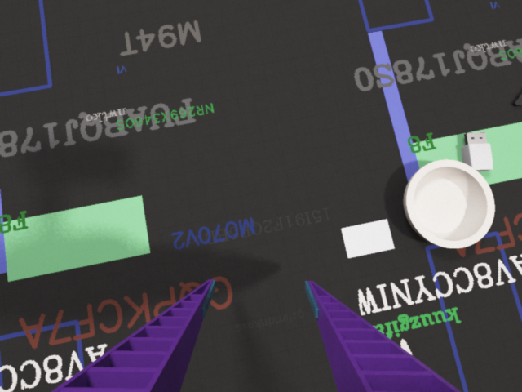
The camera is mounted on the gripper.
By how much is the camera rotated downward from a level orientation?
83 deg.
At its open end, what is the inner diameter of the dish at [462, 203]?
5.0 centimetres.
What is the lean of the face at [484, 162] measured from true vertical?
88 deg.
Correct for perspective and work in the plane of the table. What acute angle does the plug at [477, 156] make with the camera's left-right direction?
88 deg.
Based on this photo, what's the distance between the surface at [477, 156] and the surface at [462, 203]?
3.6 centimetres.
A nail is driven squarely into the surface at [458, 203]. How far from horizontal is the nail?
90 deg.
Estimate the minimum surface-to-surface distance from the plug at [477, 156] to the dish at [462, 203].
0.6 centimetres.
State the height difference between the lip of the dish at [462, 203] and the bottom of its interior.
1.2 centimetres.
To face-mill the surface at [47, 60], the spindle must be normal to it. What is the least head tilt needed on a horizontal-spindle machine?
90 deg.
